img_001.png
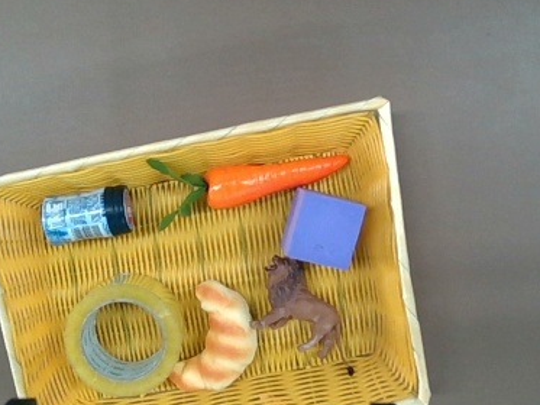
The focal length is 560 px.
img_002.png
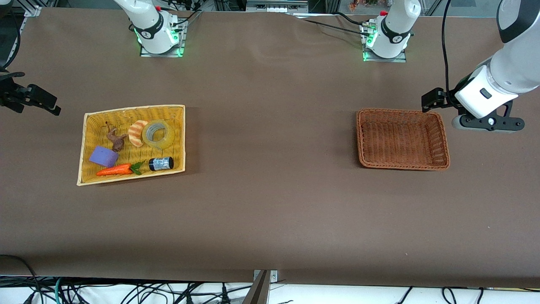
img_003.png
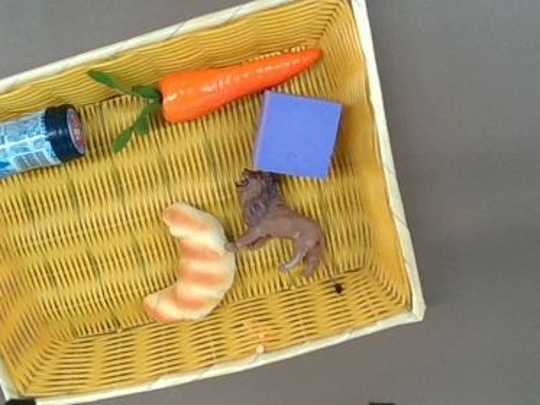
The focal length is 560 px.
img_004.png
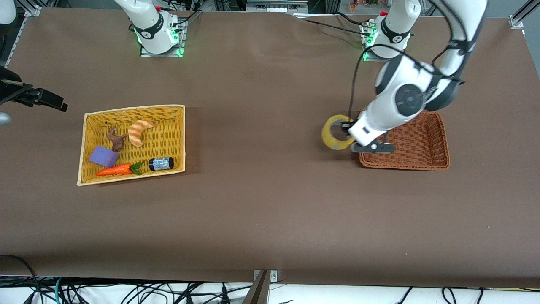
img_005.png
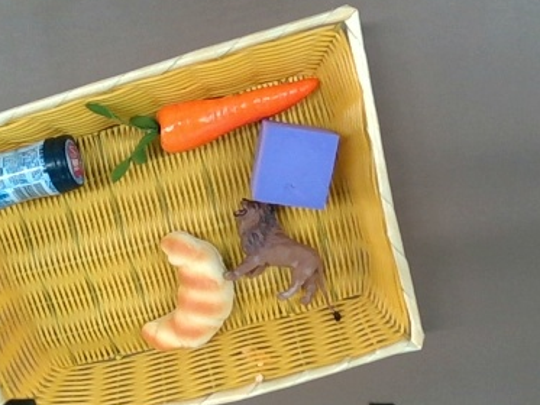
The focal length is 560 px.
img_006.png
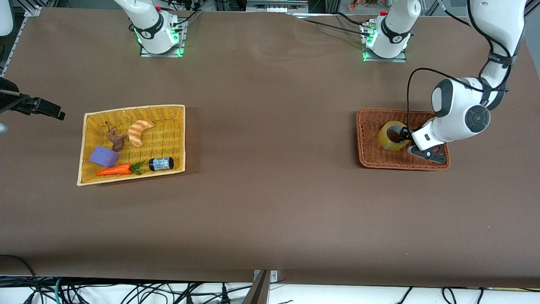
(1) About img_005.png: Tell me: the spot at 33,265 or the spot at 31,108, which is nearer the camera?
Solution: The spot at 31,108 sits closer.
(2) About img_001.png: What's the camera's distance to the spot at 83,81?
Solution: It's about 0.553m away.
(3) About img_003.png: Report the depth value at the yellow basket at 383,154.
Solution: 0.450m.
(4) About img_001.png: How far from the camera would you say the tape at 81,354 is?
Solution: I'd say 0.526m.
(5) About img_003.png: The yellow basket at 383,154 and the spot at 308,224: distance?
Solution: Around 0.094m.
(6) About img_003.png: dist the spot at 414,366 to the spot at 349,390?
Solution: Roughly 0.069m.
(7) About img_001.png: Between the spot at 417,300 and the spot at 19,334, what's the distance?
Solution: It's about 0.398m.
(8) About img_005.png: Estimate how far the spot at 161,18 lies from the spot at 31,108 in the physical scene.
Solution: They're about 0.136m apart.
